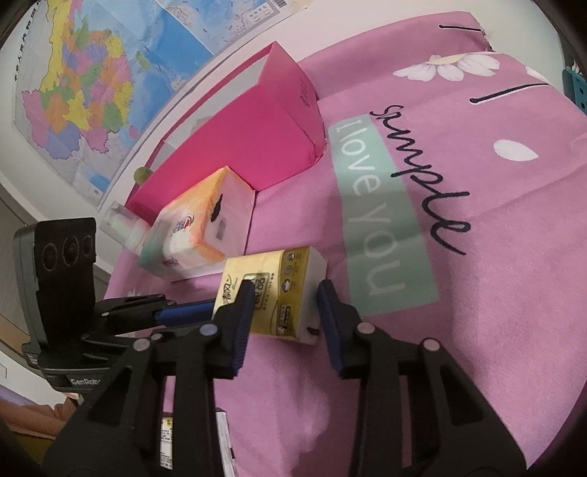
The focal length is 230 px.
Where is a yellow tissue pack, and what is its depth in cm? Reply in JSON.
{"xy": [286, 279], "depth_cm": 12.2}
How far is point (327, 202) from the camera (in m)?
0.170
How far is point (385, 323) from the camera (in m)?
0.098
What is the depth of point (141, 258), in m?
0.214
